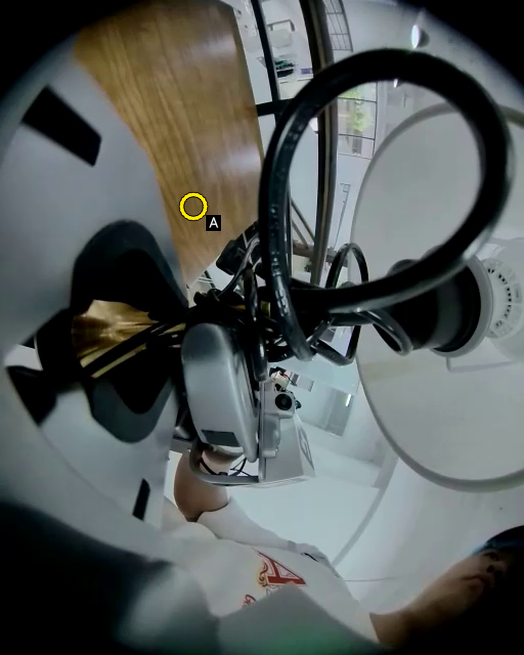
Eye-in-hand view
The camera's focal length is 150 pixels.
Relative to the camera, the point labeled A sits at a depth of 35.2 cm.
